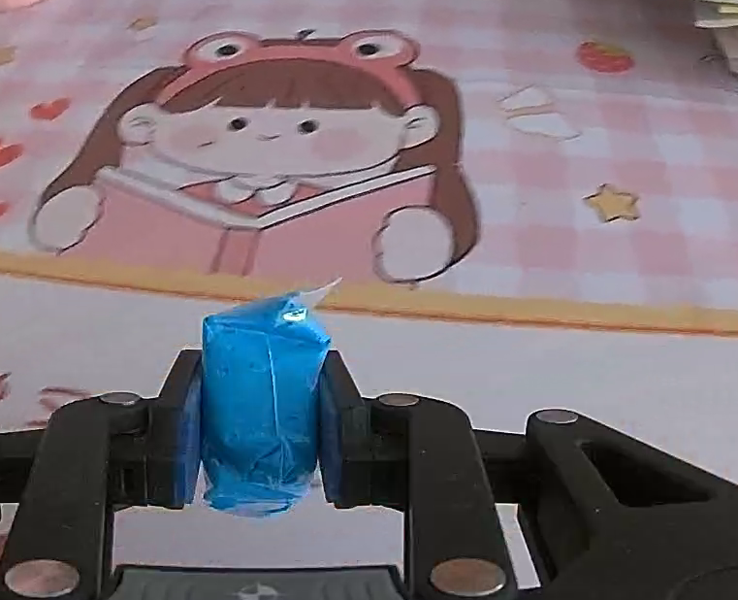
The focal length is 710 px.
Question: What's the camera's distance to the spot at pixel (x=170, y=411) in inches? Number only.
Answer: 4.0

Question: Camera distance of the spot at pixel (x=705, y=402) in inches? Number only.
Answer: 9.7

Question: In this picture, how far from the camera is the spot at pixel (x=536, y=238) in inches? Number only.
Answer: 12.0

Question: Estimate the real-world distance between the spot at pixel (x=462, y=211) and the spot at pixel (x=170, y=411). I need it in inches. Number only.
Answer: 9.2

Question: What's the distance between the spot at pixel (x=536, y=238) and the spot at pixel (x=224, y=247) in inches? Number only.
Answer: 5.3

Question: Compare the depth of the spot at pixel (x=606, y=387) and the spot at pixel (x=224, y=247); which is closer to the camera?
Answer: spot at pixel (x=606, y=387)

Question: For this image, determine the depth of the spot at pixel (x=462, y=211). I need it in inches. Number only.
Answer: 12.5

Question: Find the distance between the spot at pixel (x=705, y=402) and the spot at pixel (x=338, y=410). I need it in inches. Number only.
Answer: 7.5

